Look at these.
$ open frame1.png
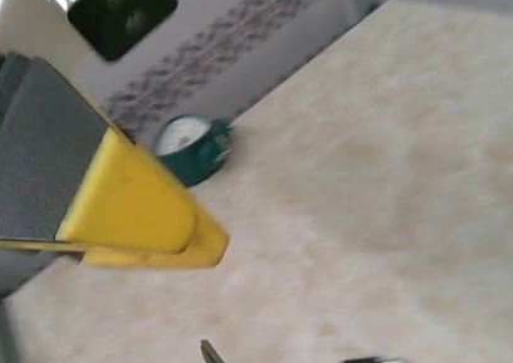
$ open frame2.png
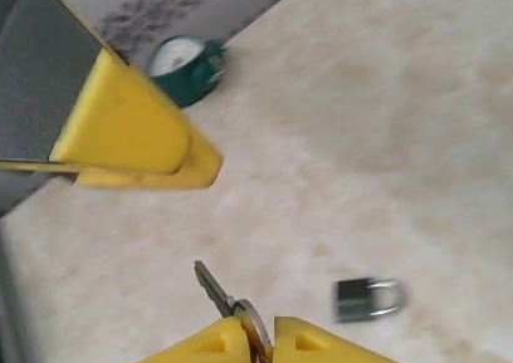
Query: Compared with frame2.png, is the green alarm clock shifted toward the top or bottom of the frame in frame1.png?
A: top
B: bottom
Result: B
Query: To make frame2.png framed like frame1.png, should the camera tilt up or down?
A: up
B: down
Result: A
